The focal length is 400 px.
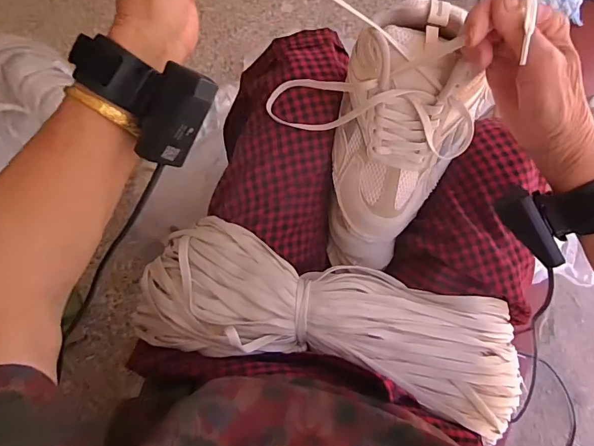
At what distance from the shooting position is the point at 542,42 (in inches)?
9.57

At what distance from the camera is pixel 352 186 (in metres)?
0.380

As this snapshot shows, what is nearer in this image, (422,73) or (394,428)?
(394,428)

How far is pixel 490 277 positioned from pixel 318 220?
182 mm

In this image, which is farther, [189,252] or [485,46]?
[189,252]

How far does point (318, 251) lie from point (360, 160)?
0.376 ft

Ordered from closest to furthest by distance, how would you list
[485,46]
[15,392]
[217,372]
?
1. [15,392]
2. [485,46]
3. [217,372]

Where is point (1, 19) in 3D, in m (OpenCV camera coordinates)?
(-0.721, -0.503, 1.086)

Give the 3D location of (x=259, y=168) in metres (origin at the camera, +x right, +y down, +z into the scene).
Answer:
(-0.035, -0.054, 0.402)

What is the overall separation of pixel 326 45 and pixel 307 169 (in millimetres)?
140

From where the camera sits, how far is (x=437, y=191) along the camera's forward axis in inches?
15.58

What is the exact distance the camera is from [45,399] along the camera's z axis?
233 millimetres

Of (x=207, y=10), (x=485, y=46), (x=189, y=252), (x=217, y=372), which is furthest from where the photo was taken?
(x=207, y=10)

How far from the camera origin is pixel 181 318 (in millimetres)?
368

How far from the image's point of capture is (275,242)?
0.405m

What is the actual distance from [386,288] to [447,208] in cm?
10.0

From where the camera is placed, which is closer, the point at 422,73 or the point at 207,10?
the point at 422,73

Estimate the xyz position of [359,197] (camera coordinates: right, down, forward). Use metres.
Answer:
(0.061, -0.025, 0.374)

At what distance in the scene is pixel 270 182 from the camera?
0.400 m

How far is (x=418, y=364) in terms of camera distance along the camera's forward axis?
1.092ft

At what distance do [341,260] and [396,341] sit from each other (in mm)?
124

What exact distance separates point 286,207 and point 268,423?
199 mm

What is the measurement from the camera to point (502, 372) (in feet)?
1.126
